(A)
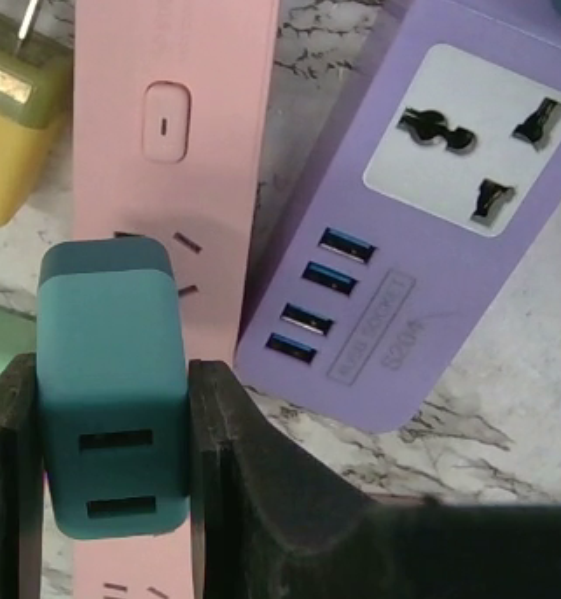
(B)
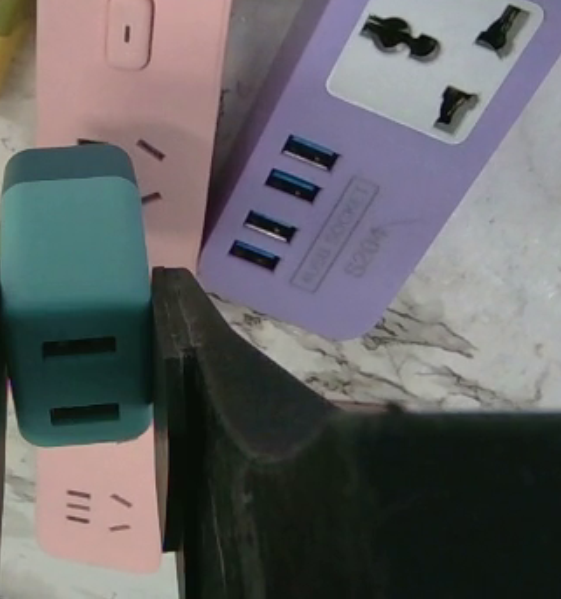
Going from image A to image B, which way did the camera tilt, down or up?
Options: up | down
down
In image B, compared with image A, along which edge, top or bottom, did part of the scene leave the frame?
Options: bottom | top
top
